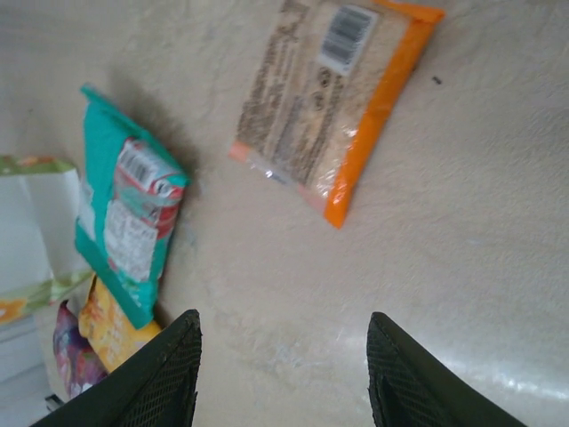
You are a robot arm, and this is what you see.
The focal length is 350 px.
| the spot at (121, 285) camera range | 30 centimetres |
| depth reading for the spot at (382, 342) | 8 centimetres |
| the spot at (262, 278) depth from viewpoint | 22 centimetres |
